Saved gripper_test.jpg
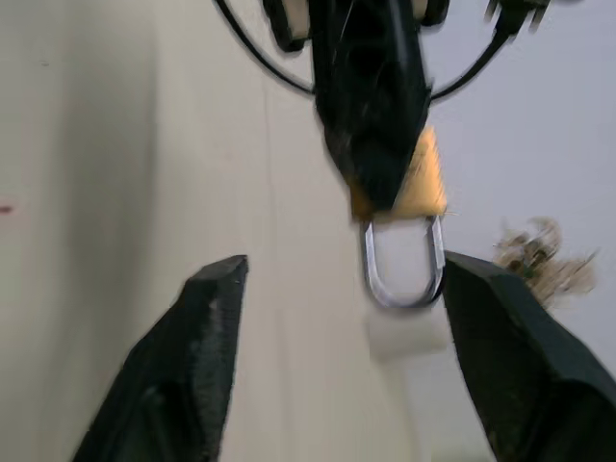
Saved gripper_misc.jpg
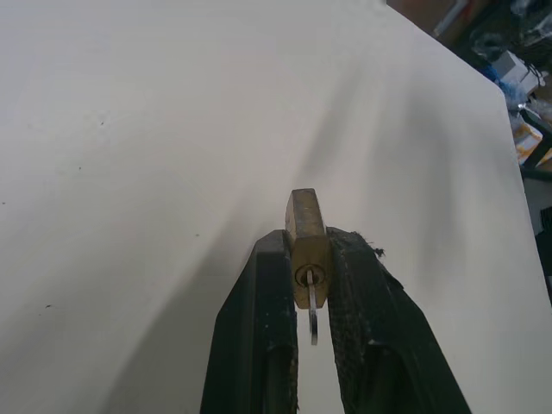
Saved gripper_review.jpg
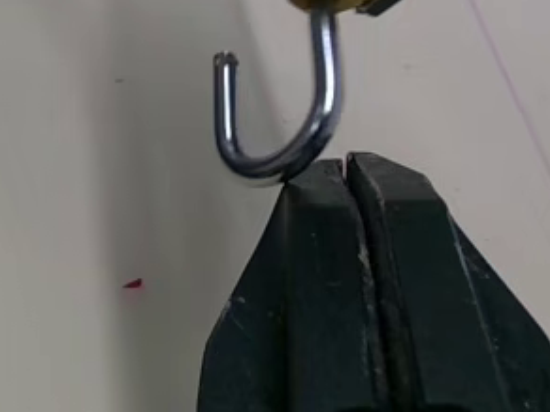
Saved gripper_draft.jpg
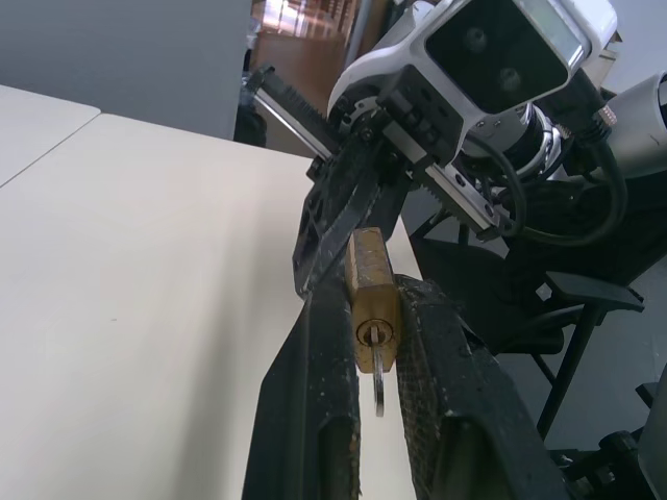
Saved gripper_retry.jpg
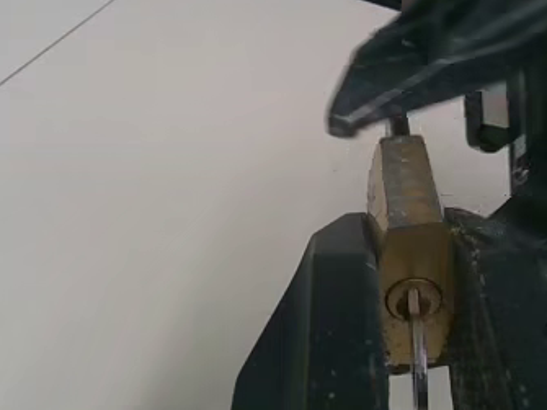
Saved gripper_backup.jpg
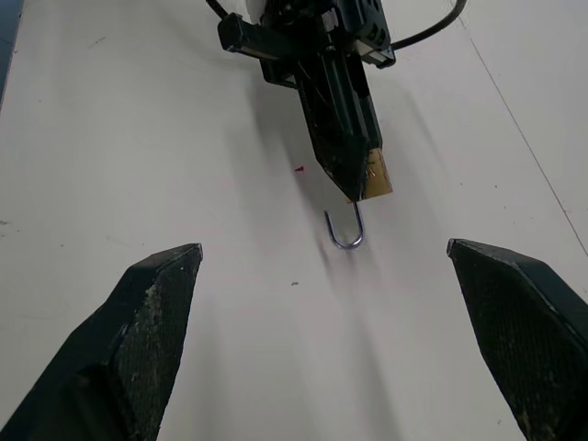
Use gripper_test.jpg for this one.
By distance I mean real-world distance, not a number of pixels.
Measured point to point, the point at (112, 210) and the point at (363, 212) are 15.5 cm apart.
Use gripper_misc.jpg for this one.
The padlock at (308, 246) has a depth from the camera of 8.6 cm.
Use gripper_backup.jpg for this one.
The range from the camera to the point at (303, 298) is 19.7 cm.
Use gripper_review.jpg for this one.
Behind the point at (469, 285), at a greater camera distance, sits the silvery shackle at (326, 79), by 2.6 cm.
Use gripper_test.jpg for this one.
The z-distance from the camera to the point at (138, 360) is 6.4 cm.
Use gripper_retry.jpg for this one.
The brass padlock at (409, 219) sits 8.8 cm from the camera.
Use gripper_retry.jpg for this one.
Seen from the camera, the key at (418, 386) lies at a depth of 8.9 cm.
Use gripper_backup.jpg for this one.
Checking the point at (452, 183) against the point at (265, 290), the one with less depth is the point at (265, 290).
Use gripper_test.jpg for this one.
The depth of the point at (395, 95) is 8.7 cm.
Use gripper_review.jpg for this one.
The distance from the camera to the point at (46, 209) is 24.3 cm.
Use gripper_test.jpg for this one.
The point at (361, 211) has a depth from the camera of 9.4 cm.
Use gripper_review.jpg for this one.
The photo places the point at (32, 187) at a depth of 24.6 cm.
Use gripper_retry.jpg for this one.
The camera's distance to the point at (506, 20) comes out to 10.9 cm.
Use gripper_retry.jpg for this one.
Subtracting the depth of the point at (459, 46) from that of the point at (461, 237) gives -2.3 cm.
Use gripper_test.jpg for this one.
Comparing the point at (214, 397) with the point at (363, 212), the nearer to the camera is the point at (214, 397).
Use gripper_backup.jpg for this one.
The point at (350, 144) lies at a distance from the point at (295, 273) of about 7.7 cm.
